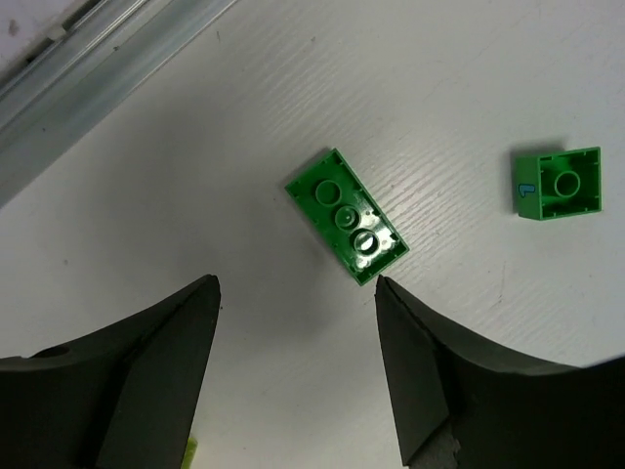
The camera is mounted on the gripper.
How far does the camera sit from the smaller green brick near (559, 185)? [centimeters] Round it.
~19 centimeters
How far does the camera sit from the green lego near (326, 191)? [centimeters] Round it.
~19 centimeters
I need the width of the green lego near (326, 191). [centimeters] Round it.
~3 centimeters
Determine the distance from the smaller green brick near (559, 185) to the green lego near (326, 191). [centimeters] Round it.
~12 centimeters
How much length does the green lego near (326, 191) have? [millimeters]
~63 millimeters
